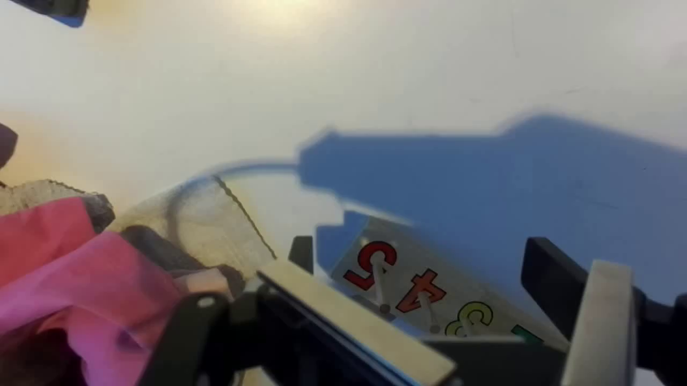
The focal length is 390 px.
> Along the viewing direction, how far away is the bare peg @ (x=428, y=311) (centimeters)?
Approximately 29.7 cm.
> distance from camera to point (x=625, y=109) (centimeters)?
Close to 25.6 cm.
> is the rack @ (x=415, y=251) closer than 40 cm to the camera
yes
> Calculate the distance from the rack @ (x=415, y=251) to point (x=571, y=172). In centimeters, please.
Straight line: 12.0 cm.
